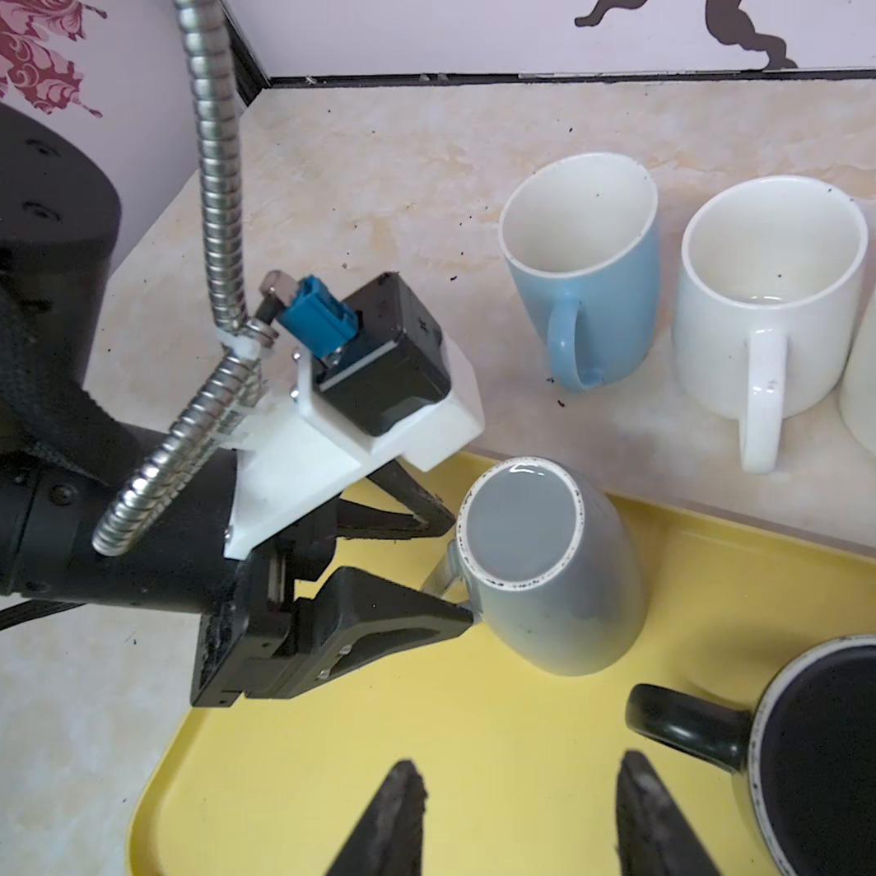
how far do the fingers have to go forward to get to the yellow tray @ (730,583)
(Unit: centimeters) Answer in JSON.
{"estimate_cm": 16.8}
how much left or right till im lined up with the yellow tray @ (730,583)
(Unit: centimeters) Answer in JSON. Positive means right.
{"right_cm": 10.6}
